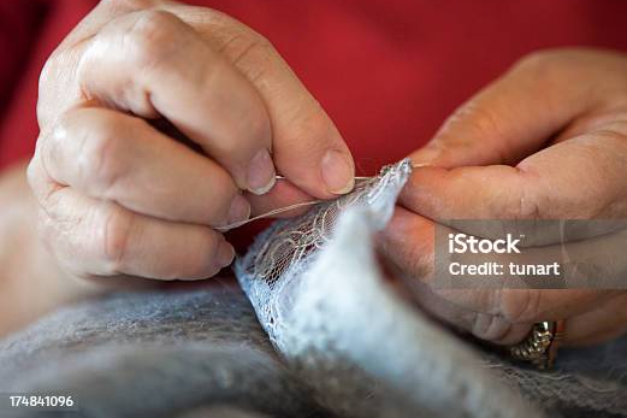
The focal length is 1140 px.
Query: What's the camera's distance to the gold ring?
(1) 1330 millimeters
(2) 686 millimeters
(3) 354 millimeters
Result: 3
